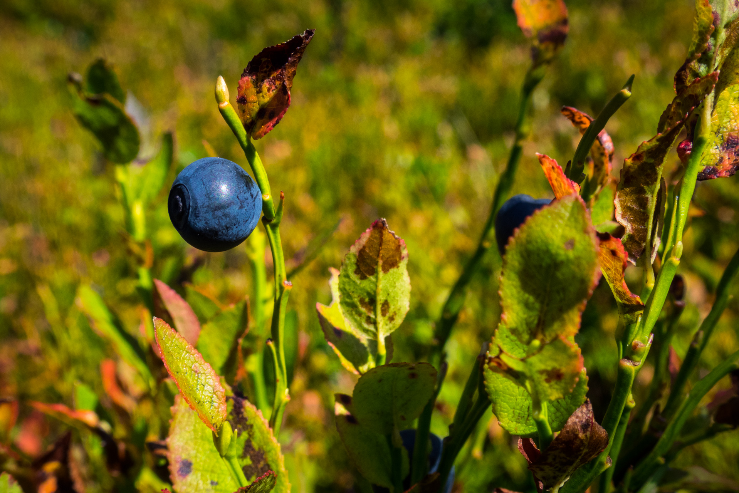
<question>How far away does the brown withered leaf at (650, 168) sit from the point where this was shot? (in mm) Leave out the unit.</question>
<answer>53</answer>
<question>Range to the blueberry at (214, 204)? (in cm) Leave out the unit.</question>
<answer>5.8</answer>
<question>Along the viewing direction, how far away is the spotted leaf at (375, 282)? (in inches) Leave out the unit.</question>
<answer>2.4</answer>
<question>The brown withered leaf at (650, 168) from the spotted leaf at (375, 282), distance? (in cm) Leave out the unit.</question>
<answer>2.5</answer>
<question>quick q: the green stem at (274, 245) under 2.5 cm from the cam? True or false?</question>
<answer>false</answer>
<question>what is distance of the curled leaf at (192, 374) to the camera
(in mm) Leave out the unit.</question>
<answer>54</answer>
